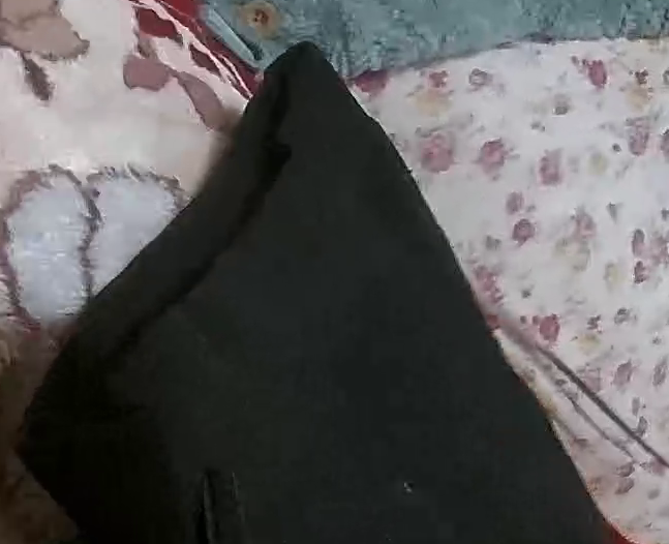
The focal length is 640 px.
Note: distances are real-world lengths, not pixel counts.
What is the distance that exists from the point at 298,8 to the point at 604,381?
42.8cm

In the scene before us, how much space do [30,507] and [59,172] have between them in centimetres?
9.8

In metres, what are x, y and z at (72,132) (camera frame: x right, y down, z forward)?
(-0.078, -0.044, 0.181)

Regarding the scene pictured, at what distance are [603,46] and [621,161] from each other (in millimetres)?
104

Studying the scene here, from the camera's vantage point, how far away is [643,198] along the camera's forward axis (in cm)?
56.9

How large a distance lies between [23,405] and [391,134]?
0.397 meters

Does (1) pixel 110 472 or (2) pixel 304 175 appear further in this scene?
(2) pixel 304 175

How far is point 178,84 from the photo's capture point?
270 mm

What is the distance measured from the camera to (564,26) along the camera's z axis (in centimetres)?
48.9

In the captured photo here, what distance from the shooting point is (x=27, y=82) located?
0.575 ft

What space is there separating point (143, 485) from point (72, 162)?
10.3 cm

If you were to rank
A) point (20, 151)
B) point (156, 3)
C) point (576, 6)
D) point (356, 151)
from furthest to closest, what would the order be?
1. point (576, 6)
2. point (156, 3)
3. point (356, 151)
4. point (20, 151)

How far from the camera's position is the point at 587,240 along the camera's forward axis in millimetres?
544

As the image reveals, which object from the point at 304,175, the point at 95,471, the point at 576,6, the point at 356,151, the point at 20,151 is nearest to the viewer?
the point at 95,471

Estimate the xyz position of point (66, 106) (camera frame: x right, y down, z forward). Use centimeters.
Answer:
(-8.3, -5.5, 18.7)

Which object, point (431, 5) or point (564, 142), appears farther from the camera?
point (564, 142)

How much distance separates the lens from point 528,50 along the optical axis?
1.643ft

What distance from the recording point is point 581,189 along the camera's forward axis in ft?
1.756

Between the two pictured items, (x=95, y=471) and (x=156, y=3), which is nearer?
(x=95, y=471)

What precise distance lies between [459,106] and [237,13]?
7.14 inches

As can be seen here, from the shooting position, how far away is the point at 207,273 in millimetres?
171

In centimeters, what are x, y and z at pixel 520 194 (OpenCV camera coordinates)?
(15.7, -6.5, 51.4)

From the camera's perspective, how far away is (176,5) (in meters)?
0.355
